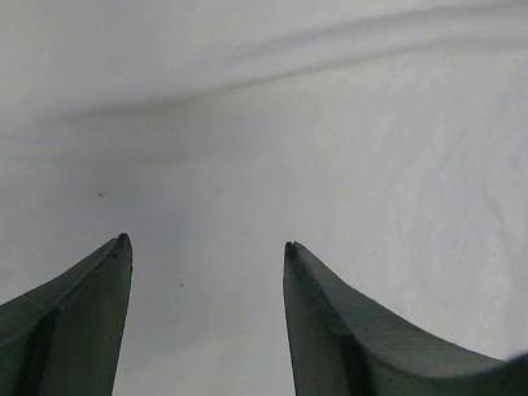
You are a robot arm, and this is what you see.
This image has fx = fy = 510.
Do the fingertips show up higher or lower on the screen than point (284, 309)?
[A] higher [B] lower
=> A
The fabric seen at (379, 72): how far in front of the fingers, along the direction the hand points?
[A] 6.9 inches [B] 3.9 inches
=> A
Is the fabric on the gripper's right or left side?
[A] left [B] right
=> B
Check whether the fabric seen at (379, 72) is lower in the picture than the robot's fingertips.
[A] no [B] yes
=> A
